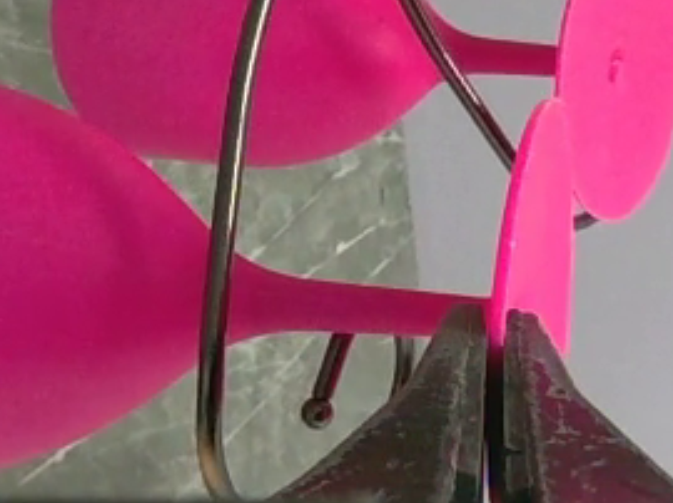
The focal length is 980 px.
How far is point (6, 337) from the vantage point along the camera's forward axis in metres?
0.195

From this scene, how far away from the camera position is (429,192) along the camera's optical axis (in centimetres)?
78.8

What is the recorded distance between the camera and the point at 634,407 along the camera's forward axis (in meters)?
0.742

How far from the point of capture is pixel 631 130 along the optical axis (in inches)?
9.35

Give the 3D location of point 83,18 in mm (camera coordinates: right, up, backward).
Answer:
(-71, 67, -295)

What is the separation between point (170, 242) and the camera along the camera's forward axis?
199 mm

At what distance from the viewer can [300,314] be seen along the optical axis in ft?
0.599

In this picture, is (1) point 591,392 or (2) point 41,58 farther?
(1) point 591,392

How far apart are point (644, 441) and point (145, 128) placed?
56.7 centimetres

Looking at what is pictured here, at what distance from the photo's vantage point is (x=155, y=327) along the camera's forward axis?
0.651 ft

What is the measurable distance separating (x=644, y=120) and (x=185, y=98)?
13.1 centimetres

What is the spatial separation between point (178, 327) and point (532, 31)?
51.6 centimetres

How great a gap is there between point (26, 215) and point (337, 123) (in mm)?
116

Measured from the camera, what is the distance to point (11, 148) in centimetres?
19.3

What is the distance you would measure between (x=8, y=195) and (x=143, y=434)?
45.3cm

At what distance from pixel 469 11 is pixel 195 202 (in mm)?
239

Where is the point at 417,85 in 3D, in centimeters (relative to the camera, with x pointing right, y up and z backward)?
(2.4, 4.8, -28.2)

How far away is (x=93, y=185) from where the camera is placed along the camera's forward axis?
196 mm

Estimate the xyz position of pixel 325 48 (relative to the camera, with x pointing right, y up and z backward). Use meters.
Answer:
(-0.002, 0.055, -0.269)
